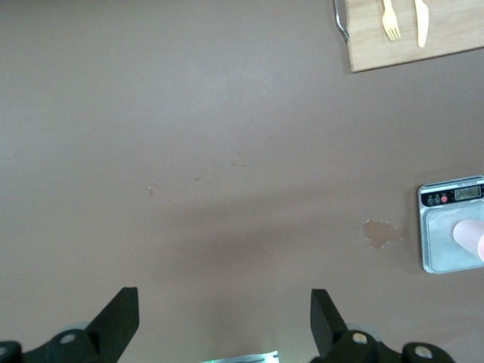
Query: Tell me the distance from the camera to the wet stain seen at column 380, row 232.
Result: 647 millimeters
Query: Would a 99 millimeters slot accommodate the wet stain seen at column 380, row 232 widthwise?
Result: Yes
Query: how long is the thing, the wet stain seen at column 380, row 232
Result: 92 millimeters
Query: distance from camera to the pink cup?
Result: 565 millimeters
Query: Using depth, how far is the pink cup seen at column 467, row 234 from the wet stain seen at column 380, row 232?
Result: 156 millimeters
